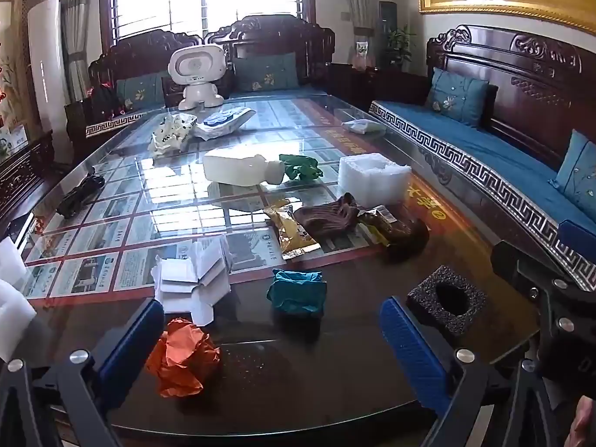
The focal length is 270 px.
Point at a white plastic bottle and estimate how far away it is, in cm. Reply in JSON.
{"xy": [236, 166], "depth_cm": 41.7}
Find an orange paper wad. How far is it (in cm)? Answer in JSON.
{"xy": [183, 357], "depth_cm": 16.0}
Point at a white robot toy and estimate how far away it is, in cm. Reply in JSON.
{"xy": [195, 66], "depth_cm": 97.5}
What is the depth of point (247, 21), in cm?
177.1
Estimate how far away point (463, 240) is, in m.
0.301
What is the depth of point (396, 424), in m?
0.143
